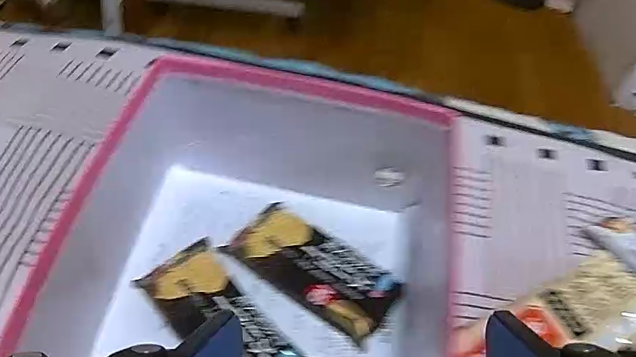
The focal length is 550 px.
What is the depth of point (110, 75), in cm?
46.8
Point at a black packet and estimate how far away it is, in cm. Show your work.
Pixel: (324, 274)
Endpoints: (251, 223), (384, 317)
Span in the image = √((384 − 251)² + (317 − 223)²) = 163 px
Actual span ≈ 11.5 cm
Depth = focal length × actual span / span in the image = 550 × 11.5 / 163 = 38.8 cm
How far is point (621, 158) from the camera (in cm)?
53.4
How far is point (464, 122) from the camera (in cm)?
52.0
